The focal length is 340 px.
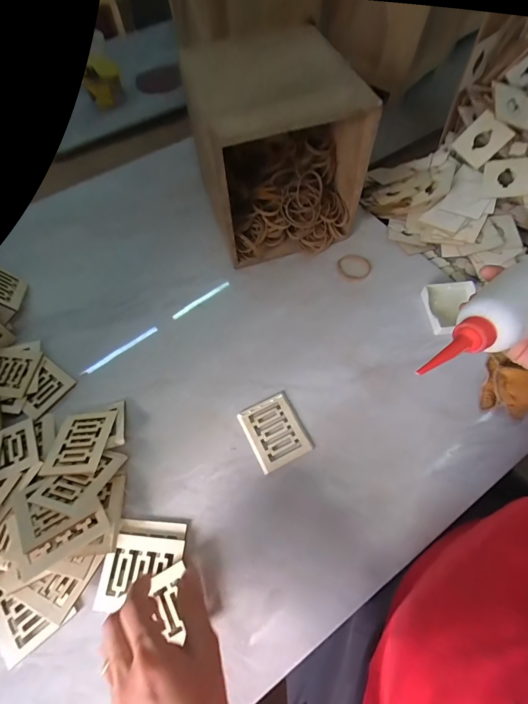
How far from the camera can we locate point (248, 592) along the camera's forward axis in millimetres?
350

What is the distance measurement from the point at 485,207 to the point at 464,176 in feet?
0.250

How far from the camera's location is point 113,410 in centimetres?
43.1

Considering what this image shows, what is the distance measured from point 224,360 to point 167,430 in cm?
11.9

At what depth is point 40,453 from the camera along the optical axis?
41.0cm

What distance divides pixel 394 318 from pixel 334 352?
107 mm

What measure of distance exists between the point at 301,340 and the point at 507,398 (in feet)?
0.858

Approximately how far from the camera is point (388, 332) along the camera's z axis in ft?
1.593

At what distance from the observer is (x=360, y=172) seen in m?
0.480

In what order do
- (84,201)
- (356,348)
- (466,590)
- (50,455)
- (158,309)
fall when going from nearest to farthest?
(466,590)
(50,455)
(356,348)
(158,309)
(84,201)

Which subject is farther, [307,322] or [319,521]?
[307,322]

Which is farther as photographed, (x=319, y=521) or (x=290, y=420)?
(x=290, y=420)

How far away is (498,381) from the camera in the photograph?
16.37 inches

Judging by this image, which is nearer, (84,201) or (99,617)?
(99,617)

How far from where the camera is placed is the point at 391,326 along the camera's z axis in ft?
1.605

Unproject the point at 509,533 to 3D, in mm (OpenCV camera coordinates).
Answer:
(171, 126, 235)

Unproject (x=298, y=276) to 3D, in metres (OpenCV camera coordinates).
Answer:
(0.054, -0.117, 0.527)

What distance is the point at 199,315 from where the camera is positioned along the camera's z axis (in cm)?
49.9

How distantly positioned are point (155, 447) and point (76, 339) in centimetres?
21.7

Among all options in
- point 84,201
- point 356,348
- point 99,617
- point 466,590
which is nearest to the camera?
point 466,590

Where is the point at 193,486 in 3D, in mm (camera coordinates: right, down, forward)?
(-82, 156, 394)

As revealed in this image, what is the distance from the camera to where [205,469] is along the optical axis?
401 mm

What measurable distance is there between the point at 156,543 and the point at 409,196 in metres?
0.632
